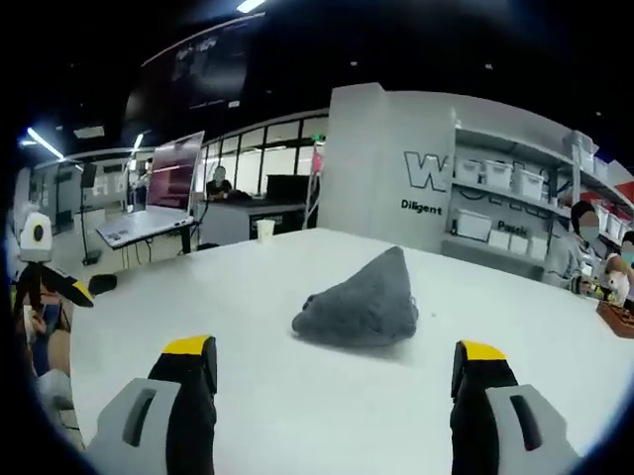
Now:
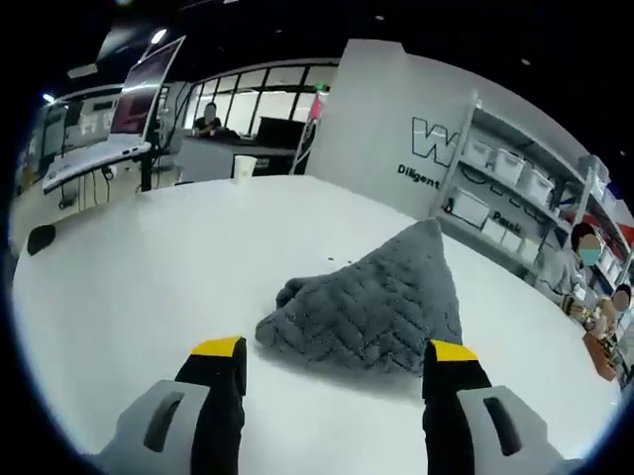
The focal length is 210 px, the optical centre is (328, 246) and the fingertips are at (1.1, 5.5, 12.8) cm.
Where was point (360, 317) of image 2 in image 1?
[347, 309]
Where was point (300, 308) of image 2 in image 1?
[315, 307]
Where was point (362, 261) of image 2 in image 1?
[349, 278]
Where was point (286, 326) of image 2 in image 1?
[308, 318]
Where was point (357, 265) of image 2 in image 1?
[346, 281]
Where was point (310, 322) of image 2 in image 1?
[321, 314]
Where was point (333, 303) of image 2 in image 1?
[333, 302]
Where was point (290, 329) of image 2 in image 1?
[310, 320]
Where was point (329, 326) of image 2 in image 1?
[332, 315]
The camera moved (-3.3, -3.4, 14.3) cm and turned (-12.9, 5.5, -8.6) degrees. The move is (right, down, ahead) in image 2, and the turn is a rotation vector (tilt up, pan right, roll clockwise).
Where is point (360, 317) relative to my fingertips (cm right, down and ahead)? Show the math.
Match in image 1: (347, 309)
Lens distortion: small
Corrected for the turn = (347, 309) rotated by (12.9, -5.5, 8.6) degrees = (321, 261)
Shift in y = 261 - 317 = -56 px
Pixels from centre = 261 - 246 = 15 px
Depth = (focal length × move down - pixels from centre × move ahead) / shift = (210 × (-3.4) - 15 × 14.3) / (-56) = (-714 - 214.5) / (-56) = -928.5 / (-56) = 16.6 cm
Right of the camera ≈ 2.7 cm
Down from the camera ≈ 5.9 cm
From the fingertips = (right, down, depth) - fingertips = (2.7, 5.9, 16.6) - (1.1, 5.5, 12.8) = (1.6, 0.4, 3.8) cm
Between the fingers? no
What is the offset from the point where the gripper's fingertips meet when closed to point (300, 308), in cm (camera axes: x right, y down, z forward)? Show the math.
Match in image 1: (315, 307)
Lens distortion: small
Corrected for the turn = (315, 307) rotated by (12.9, -5.5, 8.6) degrees = (290, 255)
Shift in y = 255 - 308 = -53 px
Pixels from centre = 255 - 246 = 9 px
Depth = (focal length × move down - pixels from centre × move ahead) / shift = (210 × (-3.4) - 9 × 14.3) / (-53) = (-714 - 128.7) / (-53) = -842.7 / (-53) = 15.9 cm
Right of the camera ≈ -2.2 cm
Down from the camera ≈ 4.9 cm
From the fingertips = (right, down, depth) - fingertips = (-2.2, 4.9, 15.9) - (1.1, 5.5, 12.8) = (-3.3, -0.6, 3.1) cm
Between the fingers? no
